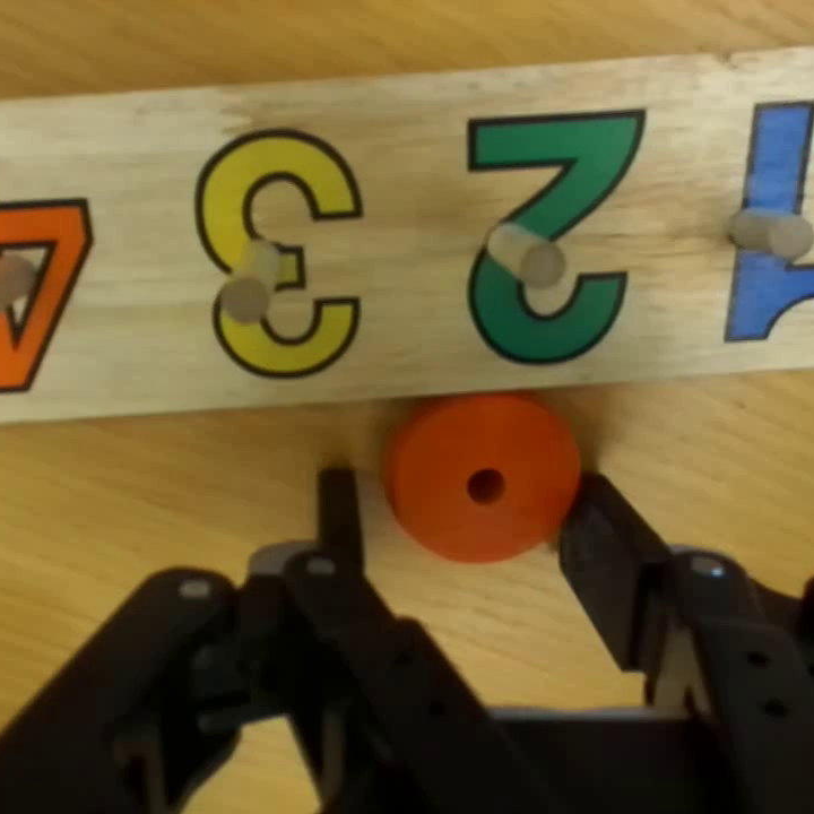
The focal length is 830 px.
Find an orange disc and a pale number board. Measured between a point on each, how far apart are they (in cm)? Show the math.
Orange disc: pixel (483, 446), depth ≈ 15.3 cm
Pale number board: pixel (392, 260), depth ≈ 13.8 cm
Offset in the image plane ≈ 3.6 cm
Depth offset = 15.3 − 13.8 = 1.5 cm
Total distance = √(offset in the image plane² + depth offset²) = √(3.6² + 1.5²) = 3.9 cm
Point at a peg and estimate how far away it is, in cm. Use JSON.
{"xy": [248, 293], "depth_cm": 10.9}
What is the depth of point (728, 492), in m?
0.169
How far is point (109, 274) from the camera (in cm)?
13.8
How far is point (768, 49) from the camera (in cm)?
12.8
